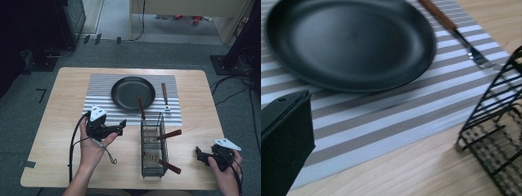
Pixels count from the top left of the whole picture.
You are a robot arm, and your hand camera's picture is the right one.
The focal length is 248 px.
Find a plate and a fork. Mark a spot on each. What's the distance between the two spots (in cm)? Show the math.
Plate: at (349, 33), depth ≈ 33.1 cm
Fork: at (454, 24), depth ≈ 39.7 cm
Gap in the image plane ≈ 15.8 cm
Depth gap = 39.7 - 33.1 = 6.6 cm
Total distance = sqrt(gap in the image plane^2 + depth gap^2) = sqrt(15.8^2 + 6.6^2) = 17.1 cm
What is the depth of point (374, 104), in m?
0.274
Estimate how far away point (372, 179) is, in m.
0.222
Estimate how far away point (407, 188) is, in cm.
22.3
